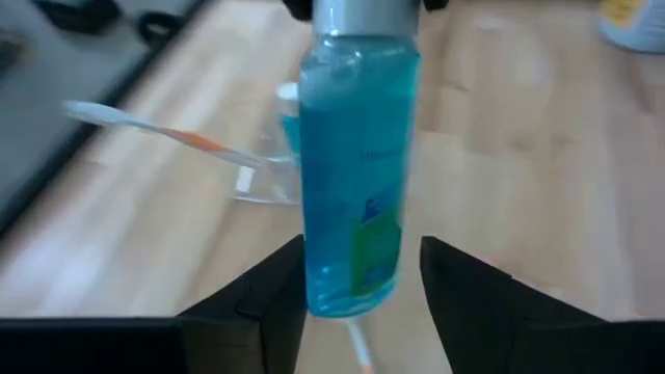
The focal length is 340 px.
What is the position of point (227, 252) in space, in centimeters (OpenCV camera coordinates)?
(-10.3, 6.0, 31.9)

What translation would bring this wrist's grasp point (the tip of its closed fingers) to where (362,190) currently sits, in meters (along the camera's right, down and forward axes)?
(-0.004, -0.019, -0.035)

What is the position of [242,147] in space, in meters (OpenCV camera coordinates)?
(-0.108, -0.050, 0.391)

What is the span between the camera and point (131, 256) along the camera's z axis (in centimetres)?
33.1

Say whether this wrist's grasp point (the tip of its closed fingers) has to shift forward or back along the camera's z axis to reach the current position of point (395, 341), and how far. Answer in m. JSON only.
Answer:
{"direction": "forward", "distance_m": 0.150}

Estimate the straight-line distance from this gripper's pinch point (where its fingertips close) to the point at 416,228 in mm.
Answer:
209

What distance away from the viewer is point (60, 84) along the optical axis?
199.3 centimetres

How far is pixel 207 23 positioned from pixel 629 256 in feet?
2.052

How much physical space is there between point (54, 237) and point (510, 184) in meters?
0.473

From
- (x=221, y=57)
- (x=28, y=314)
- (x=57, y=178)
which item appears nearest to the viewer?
(x=28, y=314)

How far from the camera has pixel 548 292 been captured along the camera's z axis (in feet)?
0.861

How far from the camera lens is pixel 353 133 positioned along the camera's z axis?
2.72 inches

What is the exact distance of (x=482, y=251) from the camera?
0.943ft

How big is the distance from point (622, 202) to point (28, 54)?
3112 mm

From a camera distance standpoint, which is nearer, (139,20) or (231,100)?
(231,100)

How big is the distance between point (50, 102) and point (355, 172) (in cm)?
252.3

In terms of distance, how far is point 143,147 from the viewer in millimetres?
413

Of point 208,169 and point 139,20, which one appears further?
point 139,20

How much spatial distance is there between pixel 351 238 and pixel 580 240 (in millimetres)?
288

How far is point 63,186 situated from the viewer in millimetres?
395

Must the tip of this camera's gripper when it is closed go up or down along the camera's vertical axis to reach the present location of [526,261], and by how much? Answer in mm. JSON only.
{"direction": "down", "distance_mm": 40}

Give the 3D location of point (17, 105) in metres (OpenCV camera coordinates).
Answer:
(-1.850, -0.492, 1.937)

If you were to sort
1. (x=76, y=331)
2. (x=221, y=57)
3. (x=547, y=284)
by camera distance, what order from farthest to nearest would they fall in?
(x=221, y=57) > (x=547, y=284) > (x=76, y=331)

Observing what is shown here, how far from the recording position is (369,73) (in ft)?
0.216

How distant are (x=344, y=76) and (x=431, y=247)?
0.185 ft

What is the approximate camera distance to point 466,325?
0.077m

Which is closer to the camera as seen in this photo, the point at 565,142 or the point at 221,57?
the point at 565,142
